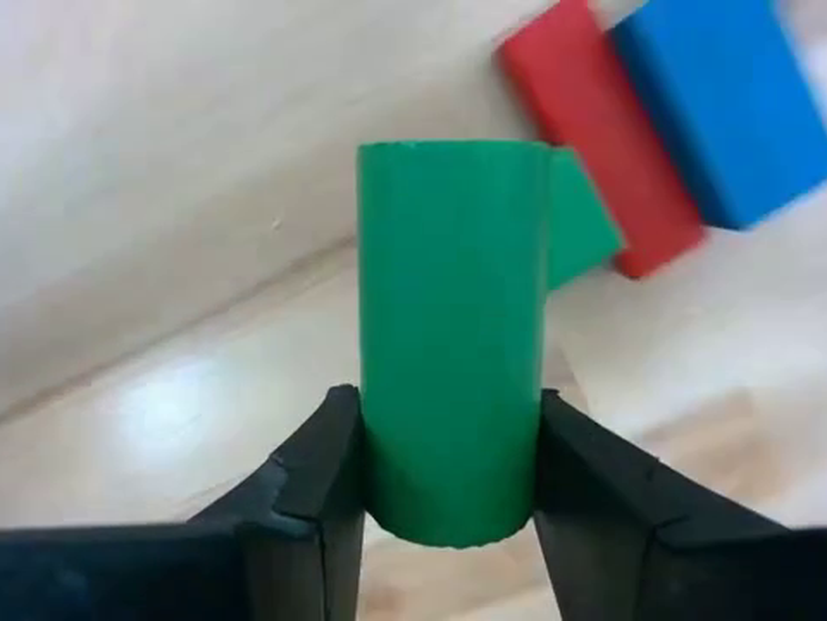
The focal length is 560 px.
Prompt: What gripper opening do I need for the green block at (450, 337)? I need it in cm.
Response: about 2.7 centimetres

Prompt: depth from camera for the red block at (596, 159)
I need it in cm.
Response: about 14.7 centimetres

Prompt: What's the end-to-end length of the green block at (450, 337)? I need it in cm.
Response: about 5.9 centimetres

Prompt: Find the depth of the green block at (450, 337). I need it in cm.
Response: about 7.8 centimetres

